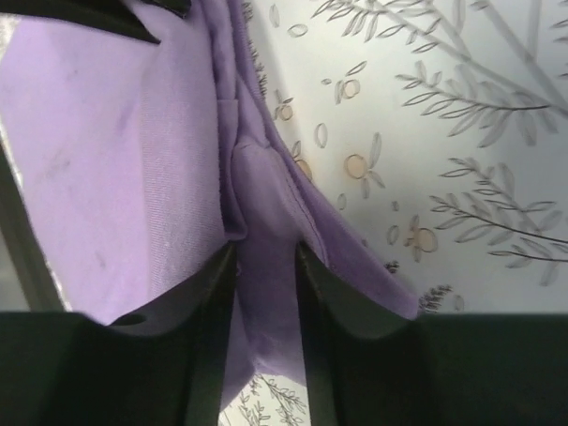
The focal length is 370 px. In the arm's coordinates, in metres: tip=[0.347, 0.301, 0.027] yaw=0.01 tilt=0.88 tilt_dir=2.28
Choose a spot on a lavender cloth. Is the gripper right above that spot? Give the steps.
Lavender cloth: at (154, 160)
Spot straight below the gripper: (272, 248)
Gap right in the picture ≈ -0.031 m
Gap up in the picture ≈ 0.037 m
Picture right, in the arm's axes = (cos(yaw), sin(yaw)) = (cos(0.01), sin(0.01)) = (1.000, 0.010)
Picture up, in the arm's axes = (-sin(yaw), cos(yaw)) = (-0.010, 1.000)
Move = gap right · picture right + gap up · picture up = -0.031 · (1.000, 0.010) + 0.037 · (-0.010, 1.000) = (-0.031, 0.037) m
Goal = tip + move = (0.347, 0.301) + (-0.031, 0.037) = (0.316, 0.338) m
Distance to move = √((-0.031)² + 0.037²) = 0.048 m
Lined up (within 0.02 m)? 0.048 ≥ 0.02, so no
